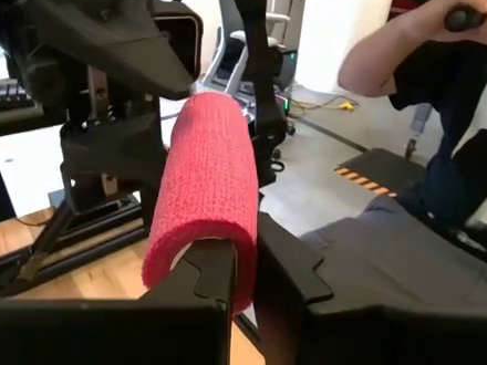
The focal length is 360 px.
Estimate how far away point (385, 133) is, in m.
2.787
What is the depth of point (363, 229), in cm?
70.9
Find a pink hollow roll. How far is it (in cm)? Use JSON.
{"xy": [200, 189], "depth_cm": 9.7}
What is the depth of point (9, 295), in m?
0.519
